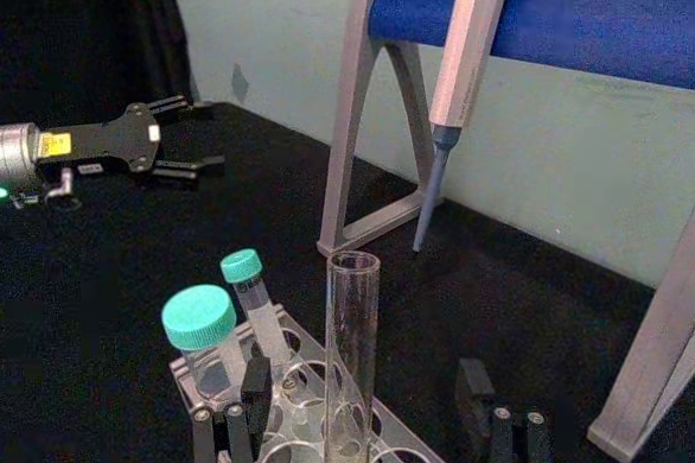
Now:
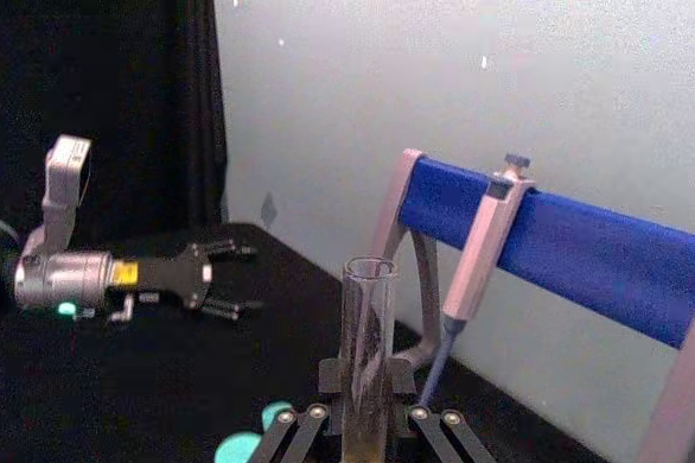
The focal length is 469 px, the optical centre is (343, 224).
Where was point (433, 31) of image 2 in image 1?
out of view
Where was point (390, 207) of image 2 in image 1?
[357, 18]
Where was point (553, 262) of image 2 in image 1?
[564, 28]
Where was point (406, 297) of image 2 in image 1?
[394, 141]
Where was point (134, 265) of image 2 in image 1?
[65, 134]
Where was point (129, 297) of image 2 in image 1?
[66, 170]
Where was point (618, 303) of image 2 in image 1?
[655, 57]
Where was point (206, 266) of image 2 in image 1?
[153, 126]
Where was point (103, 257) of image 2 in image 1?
[23, 128]
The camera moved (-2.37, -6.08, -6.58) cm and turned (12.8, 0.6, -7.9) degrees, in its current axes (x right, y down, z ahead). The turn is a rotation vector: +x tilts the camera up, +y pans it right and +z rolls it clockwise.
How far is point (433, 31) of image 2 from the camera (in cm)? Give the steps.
Same point in image 1: out of view, so can't triangulate
Depth ~ 54.8 cm
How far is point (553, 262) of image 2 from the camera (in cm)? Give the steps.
Same point in image 1: (564, 28)
Lens distortion: small
With the camera's turn undone = (564, 28) rotated by (-12.8, -0.6, 7.9) degrees = (562, 172)
Disparity in y = 172 - 262 = -90 px
Pixels from centre = 172 - 224 = -52 px
Depth = (focal length * move down - pixels from centre * move ahead) / disparity = (469 * (-6.08) - (-52) * (-6.58)) / (-90) = (-2851.52 - 342.16) / (-90) = -3193.68 / (-90) = 35.5 cm
